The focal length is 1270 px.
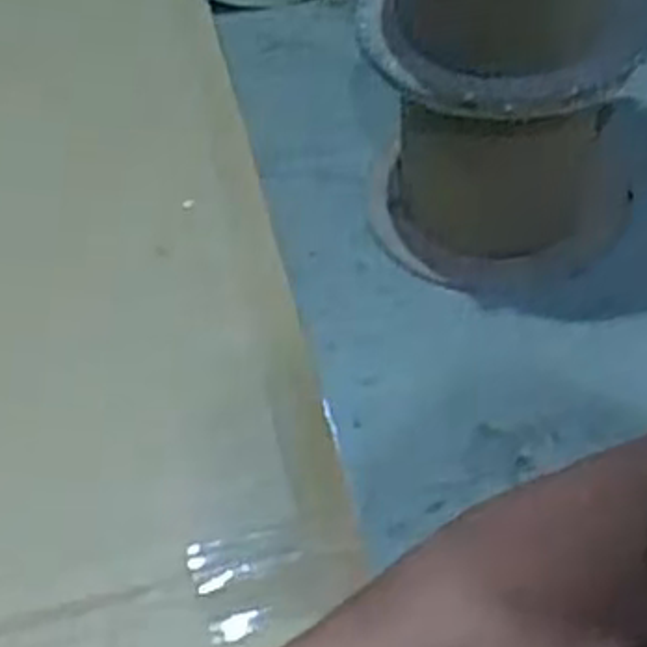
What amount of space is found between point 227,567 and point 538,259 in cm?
118.7

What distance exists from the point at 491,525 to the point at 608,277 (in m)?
1.22

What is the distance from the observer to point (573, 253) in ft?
5.41

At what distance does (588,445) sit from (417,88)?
0.47 meters

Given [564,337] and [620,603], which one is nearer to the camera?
[620,603]

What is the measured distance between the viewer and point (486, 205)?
1.71 meters

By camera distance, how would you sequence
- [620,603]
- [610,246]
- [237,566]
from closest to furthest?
[620,603]
[237,566]
[610,246]

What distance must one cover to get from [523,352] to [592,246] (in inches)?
7.74

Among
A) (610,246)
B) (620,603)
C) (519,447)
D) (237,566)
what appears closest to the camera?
(620,603)

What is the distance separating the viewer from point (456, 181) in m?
1.66

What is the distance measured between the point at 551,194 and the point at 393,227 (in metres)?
0.23

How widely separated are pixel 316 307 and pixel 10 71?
59.1 centimetres

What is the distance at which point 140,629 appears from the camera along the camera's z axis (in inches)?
20.49

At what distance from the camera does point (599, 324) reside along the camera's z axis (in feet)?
5.18

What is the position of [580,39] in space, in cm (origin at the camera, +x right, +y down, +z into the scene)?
(30.6, -33.7, 149.1)

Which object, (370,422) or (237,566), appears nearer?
(237,566)

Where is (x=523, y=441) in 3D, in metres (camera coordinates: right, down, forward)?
(0.237, 0.140, 1.501)

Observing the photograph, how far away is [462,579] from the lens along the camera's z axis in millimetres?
447

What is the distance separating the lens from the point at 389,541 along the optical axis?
1418mm

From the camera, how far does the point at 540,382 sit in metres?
1.53

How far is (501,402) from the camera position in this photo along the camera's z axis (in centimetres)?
151.9

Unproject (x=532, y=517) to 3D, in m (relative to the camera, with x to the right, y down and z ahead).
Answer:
(0.076, 0.070, 0.457)

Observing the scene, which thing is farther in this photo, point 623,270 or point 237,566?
point 623,270
